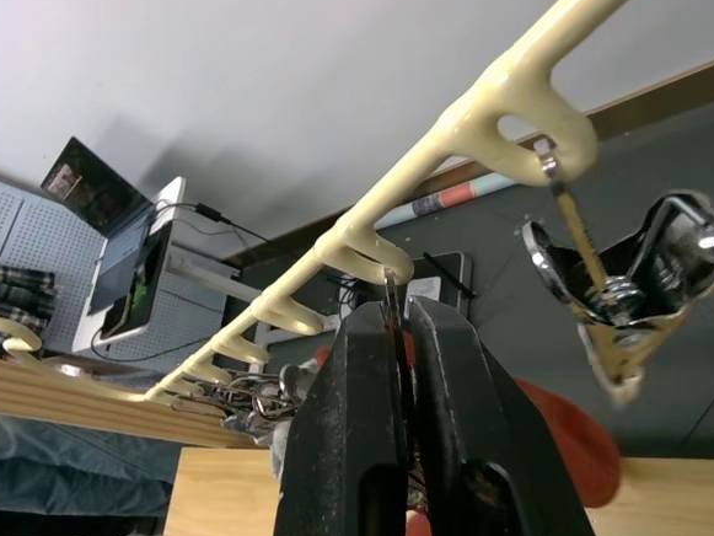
The camera depth at the surface at <514, 389> is 2.7 in.
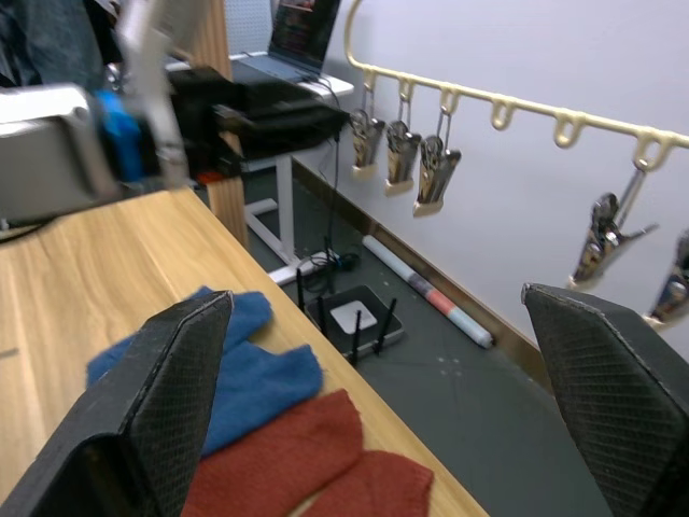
The camera depth at the surface at <37, 217> is 8.1 in.
